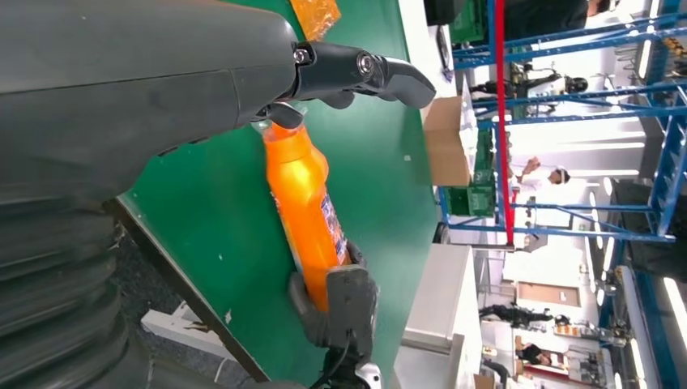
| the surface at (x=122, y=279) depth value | 100 centimeters |
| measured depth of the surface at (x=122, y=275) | 100 centimeters |
